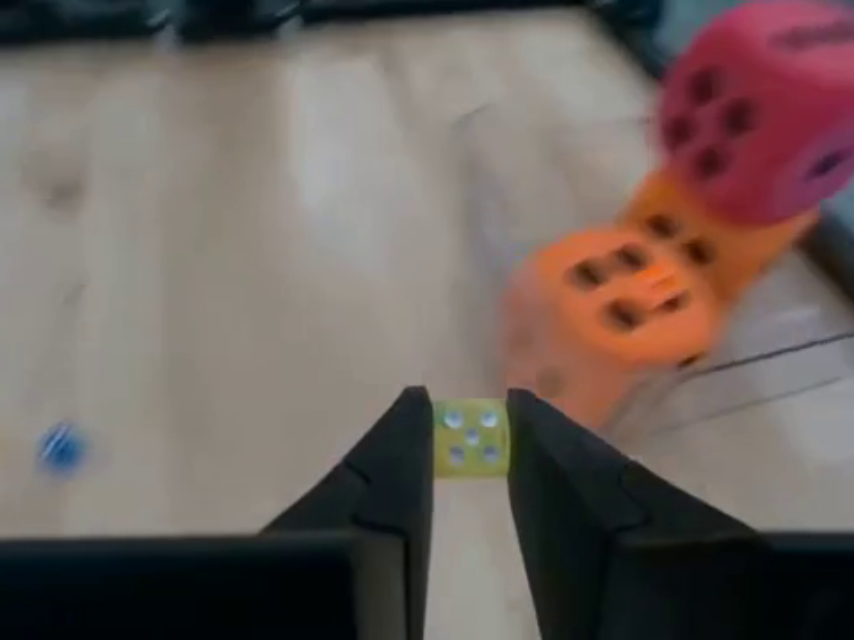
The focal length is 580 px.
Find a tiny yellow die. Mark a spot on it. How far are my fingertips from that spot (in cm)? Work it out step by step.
Where the fingertips would meet: at (474, 417), depth ≈ 10.9 cm
Tiny yellow die: at (472, 438), depth ≈ 10.3 cm
Forward = object depth - fingertip depth = 10.3 - 10.9 = -0.6 cm
Right of the fingertips ≈ -0.1 cm
Down from the fingertips ≈ 0.3 cm
Distance = sqrt(forward^2 + right^2 + down^2) = sqrt((-0.6)^2 + (-0.1)^2 + 0.3^2) = 0.7 cm
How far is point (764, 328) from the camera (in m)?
0.367
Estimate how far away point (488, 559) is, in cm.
27.2
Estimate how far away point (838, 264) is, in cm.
39.0
